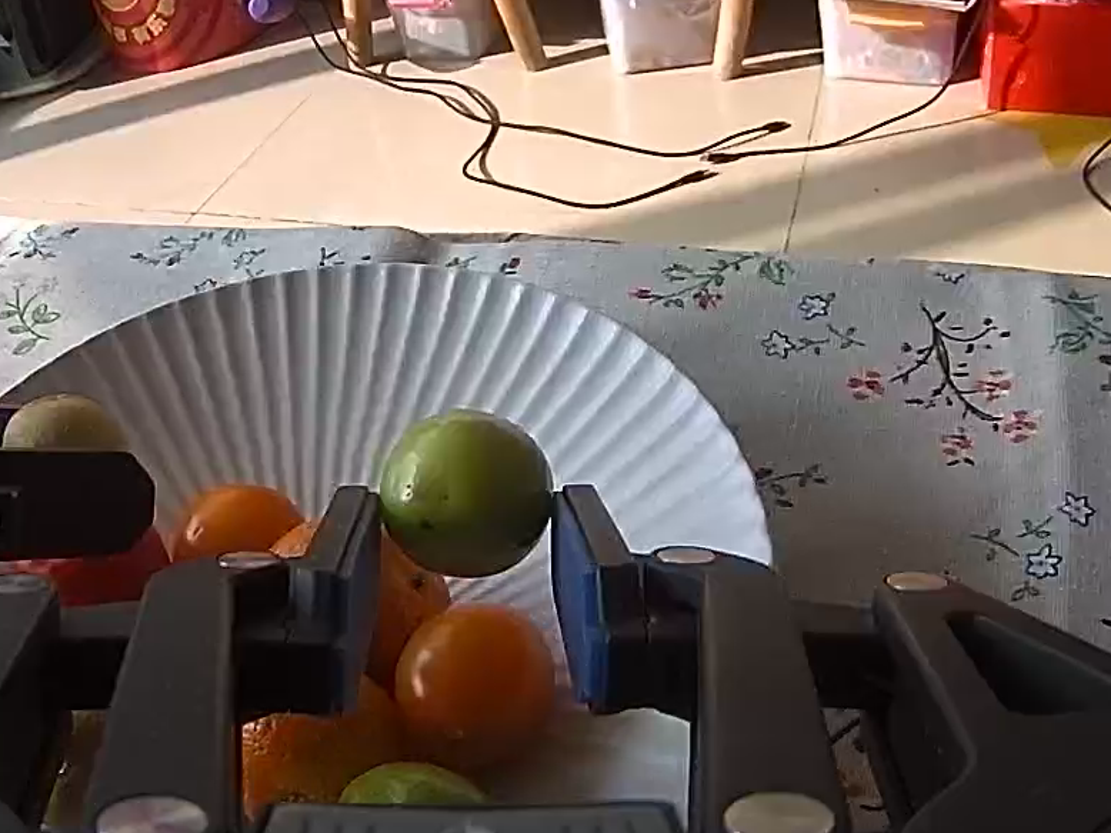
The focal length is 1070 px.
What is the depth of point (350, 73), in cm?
124.6
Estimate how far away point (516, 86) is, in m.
1.15
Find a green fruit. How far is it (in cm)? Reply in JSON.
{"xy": [467, 492], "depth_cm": 13.6}
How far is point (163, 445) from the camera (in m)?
0.27
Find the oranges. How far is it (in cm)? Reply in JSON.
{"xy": [471, 685], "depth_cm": 17.9}
